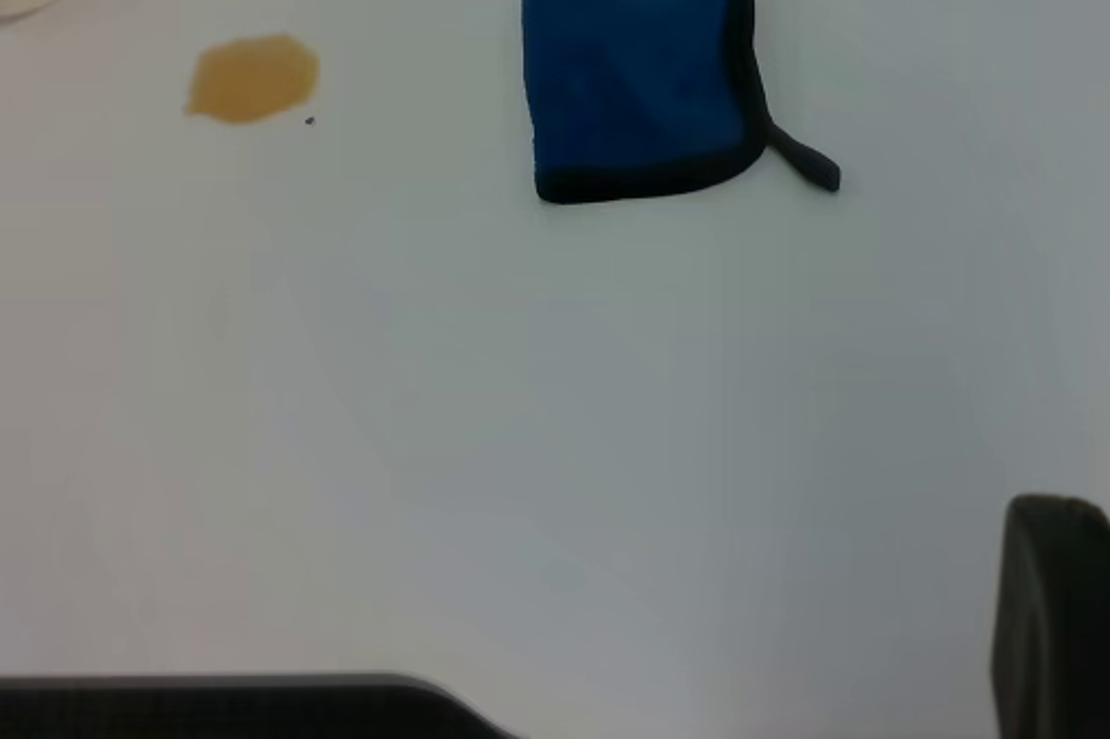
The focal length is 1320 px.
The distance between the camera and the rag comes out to 23 in.
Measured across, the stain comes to 2 in.
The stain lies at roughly 24 in from the camera.
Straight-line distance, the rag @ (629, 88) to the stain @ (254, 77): 7 in.
